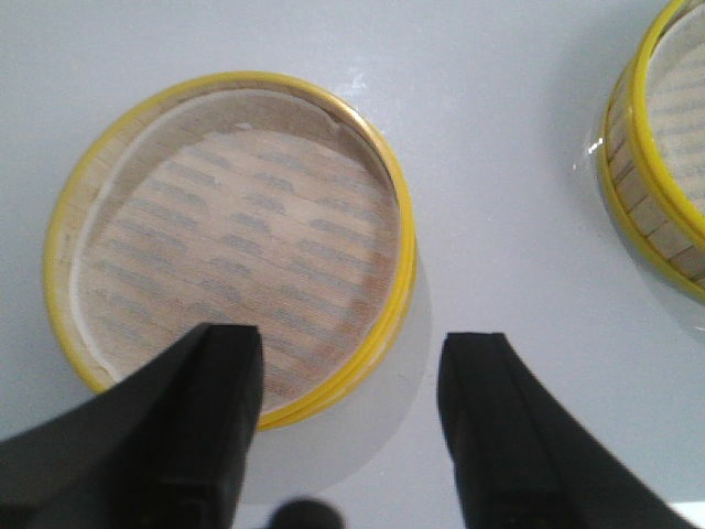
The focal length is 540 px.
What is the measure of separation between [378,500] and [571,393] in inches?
5.13

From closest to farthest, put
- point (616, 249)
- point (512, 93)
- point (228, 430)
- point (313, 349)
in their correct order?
point (228, 430), point (313, 349), point (616, 249), point (512, 93)

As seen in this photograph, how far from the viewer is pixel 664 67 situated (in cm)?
33.6

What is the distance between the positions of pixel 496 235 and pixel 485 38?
0.498ft

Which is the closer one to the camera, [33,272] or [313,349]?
[313,349]

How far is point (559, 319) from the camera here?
0.336 metres

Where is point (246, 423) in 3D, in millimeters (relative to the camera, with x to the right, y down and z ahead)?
(-19, 33, 96)

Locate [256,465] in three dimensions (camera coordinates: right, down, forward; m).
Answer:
(-0.060, 0.139, 0.335)

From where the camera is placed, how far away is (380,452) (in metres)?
0.328

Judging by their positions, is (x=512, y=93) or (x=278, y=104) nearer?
(x=278, y=104)

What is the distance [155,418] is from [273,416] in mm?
210

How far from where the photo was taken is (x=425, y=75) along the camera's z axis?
0.397m

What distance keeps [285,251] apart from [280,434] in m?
0.114

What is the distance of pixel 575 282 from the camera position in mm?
341

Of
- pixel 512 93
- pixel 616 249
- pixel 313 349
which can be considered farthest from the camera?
pixel 512 93

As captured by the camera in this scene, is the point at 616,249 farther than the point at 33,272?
No

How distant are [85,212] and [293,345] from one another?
0.538 feet

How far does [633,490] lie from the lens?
70 mm

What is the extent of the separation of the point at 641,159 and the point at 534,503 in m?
0.272

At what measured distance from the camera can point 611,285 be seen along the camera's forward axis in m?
0.337

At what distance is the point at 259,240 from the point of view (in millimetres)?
349

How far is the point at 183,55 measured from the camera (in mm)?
432

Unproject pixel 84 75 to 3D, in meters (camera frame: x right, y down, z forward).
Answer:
(-0.216, -0.132, 0.438)
